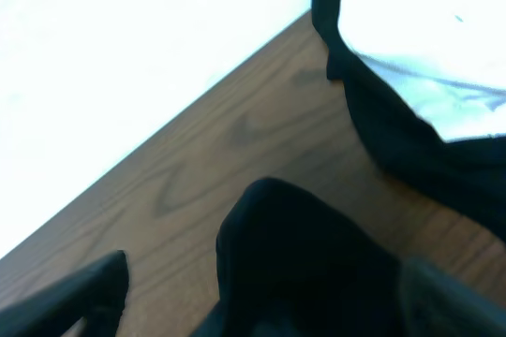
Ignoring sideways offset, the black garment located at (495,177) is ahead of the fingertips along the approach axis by 5.7 cm.
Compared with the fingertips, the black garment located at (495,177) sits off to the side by 10.9 cm to the right.
